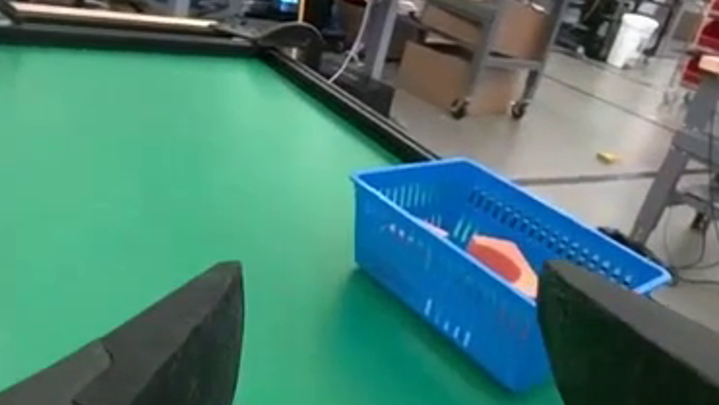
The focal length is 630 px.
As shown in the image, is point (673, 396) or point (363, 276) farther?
point (363, 276)

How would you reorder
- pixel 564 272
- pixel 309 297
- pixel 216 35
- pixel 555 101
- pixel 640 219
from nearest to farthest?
pixel 564 272
pixel 309 297
pixel 216 35
pixel 640 219
pixel 555 101

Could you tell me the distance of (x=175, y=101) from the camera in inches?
21.97

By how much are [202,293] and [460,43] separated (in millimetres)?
3769

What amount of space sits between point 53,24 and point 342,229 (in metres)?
0.43

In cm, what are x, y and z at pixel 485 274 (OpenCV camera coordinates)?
(5.9, 3.3, 29.8)

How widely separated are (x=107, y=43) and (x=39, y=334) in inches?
17.64

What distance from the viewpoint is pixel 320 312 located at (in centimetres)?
33.7

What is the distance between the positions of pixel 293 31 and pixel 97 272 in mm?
511

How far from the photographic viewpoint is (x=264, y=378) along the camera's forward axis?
0.927 ft

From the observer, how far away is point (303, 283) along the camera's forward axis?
1.170 ft

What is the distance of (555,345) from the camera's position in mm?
100

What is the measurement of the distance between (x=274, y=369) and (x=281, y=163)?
233 mm

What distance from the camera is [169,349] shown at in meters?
0.07

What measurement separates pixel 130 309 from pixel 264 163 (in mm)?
207

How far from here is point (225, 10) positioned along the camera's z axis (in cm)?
329.1

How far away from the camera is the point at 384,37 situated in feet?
10.86

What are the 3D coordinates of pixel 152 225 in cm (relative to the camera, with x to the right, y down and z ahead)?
(-12.5, 1.4, 37.0)

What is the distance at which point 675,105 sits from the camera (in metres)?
4.79

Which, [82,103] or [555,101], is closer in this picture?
[82,103]

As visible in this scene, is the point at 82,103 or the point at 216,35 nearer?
the point at 82,103

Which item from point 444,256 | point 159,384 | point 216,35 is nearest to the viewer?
point 159,384

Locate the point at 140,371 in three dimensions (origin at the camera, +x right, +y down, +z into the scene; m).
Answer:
(-0.023, 0.018, 0.065)
